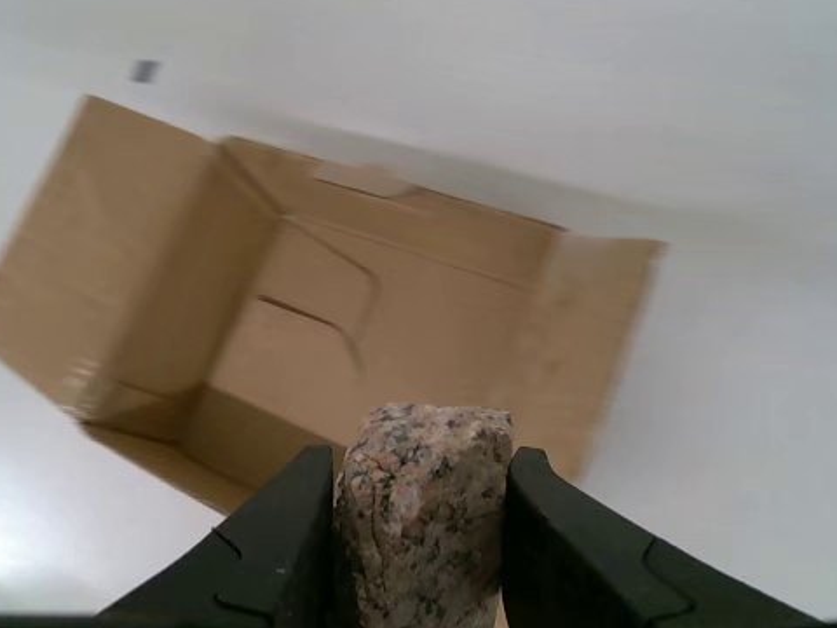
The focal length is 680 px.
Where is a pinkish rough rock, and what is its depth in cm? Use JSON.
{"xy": [421, 482], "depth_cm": 9.0}
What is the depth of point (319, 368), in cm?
47.4
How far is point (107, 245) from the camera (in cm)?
39.9
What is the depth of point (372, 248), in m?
0.485
